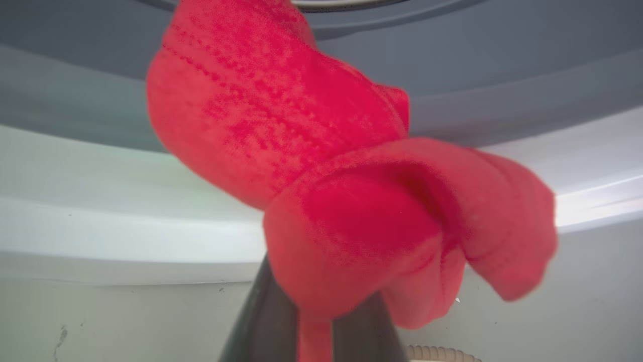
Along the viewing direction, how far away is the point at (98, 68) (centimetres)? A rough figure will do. The depth is 7cm.
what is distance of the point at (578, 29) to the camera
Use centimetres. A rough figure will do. It's about 8cm away.
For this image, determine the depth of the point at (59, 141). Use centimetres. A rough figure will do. 9cm or so.
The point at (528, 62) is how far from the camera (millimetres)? Approximately 86mm.
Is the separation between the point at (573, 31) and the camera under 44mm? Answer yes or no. No
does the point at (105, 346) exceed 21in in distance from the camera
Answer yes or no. No
